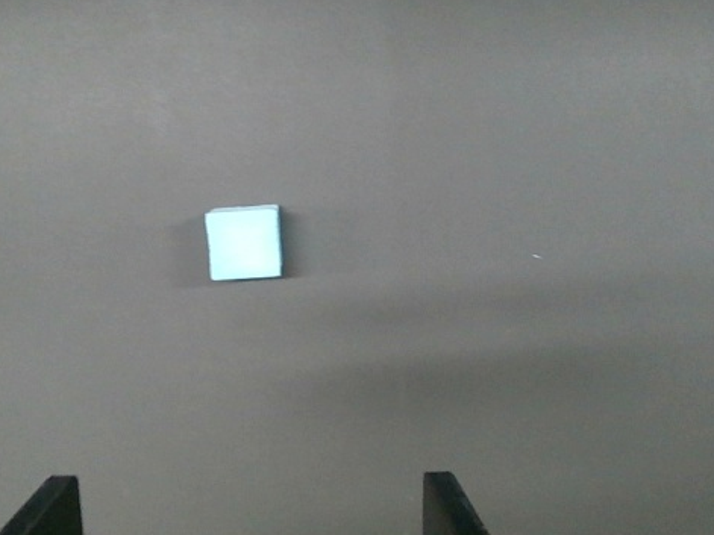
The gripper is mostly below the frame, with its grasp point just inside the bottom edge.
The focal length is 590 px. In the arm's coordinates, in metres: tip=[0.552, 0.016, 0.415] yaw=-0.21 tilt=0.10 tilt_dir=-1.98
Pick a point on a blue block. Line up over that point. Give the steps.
Blue block: at (241, 234)
Where the gripper would land: (288, 276)
Error right in the picture ≈ -0.038 m
Error up in the picture ≈ 0.047 m
Picture right, in the arm's axes = (cos(yaw), sin(yaw)) = (cos(-0.21), sin(-0.21)) = (0.978, -0.208)
Picture up, in the arm's axes = (-sin(yaw), cos(yaw)) = (0.208, 0.978)
Move = error right * picture right + error up * picture up = -0.038 * (0.978, -0.208) + 0.047 * (0.208, 0.978) = (-0.027, 0.054) m
New position = tip + move = (0.552, 0.016) + (-0.027, 0.054) = (0.525, 0.070) m
Length of the move = sqrt((-0.027)^2 + 0.054^2) = 0.060 m
Lined up already (within 0.02 m)? 0.060 >= 0.02, so no
